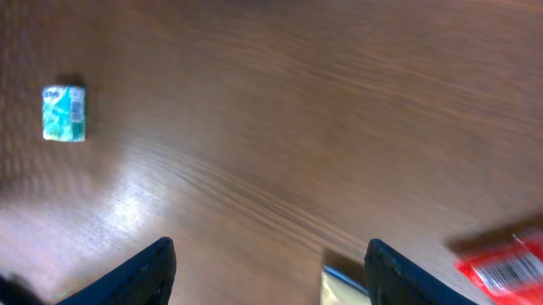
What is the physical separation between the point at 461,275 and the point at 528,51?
0.206 meters

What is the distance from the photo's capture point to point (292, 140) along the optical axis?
0.302m

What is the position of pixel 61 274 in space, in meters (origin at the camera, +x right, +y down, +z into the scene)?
(-0.336, 0.199, 0.442)

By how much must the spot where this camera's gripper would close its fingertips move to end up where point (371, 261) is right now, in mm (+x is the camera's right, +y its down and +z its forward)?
(34, 1, -5)

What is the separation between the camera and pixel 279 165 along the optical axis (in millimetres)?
308

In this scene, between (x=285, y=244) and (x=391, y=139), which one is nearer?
(x=391, y=139)

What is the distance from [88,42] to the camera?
0.391 metres

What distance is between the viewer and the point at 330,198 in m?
0.292

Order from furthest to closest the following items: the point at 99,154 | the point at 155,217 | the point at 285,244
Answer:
the point at 99,154, the point at 155,217, the point at 285,244

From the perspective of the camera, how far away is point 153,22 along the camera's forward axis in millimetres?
353

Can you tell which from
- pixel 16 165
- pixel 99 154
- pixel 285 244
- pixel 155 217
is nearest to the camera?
pixel 285 244

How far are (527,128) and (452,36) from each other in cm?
10.2

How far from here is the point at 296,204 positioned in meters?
0.304

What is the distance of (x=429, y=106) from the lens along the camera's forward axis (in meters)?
0.256

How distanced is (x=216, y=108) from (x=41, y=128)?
318 millimetres

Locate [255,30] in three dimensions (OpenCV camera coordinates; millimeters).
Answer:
(-15, -135, 308)

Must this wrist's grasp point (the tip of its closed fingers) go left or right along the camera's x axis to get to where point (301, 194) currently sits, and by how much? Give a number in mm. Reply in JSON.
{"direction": "right", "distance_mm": 36}

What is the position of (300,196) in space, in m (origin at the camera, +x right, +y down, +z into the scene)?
(0.035, 0.049, 0.302)

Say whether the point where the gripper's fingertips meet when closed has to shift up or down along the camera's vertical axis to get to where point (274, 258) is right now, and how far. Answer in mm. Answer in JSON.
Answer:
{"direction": "down", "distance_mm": 89}

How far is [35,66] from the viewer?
1.414 feet

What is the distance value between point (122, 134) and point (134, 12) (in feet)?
0.538

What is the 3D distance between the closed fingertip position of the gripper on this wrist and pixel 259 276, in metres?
0.256

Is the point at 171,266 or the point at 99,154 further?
the point at 99,154

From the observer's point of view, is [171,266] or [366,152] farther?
[366,152]

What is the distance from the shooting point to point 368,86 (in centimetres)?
27.3

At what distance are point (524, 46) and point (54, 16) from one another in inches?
22.80

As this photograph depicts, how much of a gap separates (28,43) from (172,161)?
32.6 cm
